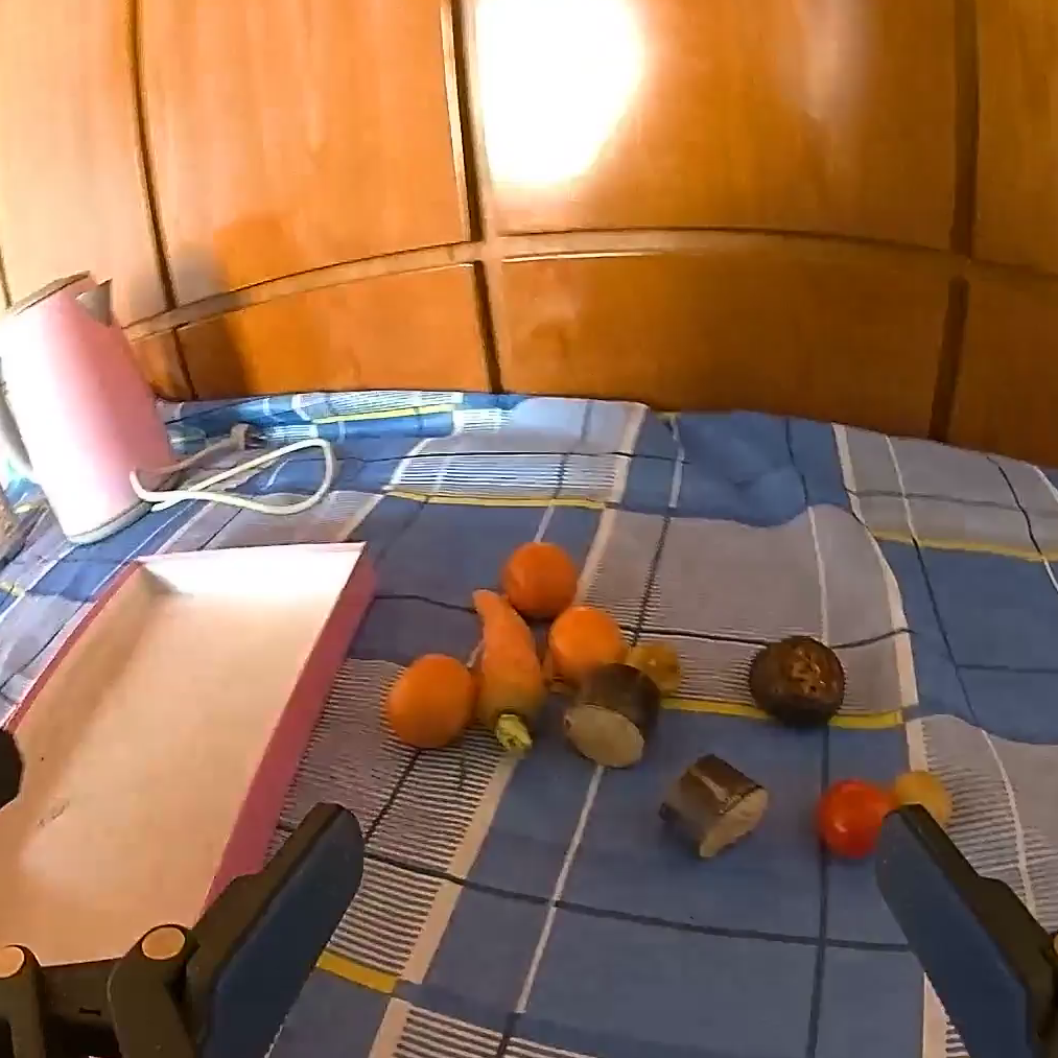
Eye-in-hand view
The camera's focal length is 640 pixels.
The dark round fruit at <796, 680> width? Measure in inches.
The width across the dark round fruit at <796, 680> works out to 1.7 inches.
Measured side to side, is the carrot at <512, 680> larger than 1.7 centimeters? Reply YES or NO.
YES
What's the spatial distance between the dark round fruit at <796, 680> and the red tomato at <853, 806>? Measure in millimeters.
distance from the dark round fruit at <796, 680> to the red tomato at <853, 806> is roughly 68 millimeters
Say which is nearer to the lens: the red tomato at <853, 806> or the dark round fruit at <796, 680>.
For the red tomato at <853, 806> versus the dark round fruit at <796, 680>, closer to the camera is the red tomato.
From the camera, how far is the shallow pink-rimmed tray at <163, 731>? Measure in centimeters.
Looking through the camera, the shallow pink-rimmed tray at <163, 731> is about 26.8 centimeters away.
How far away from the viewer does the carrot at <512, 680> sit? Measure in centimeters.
Measured from the camera, the carrot at <512, 680> is 26.8 centimeters away.
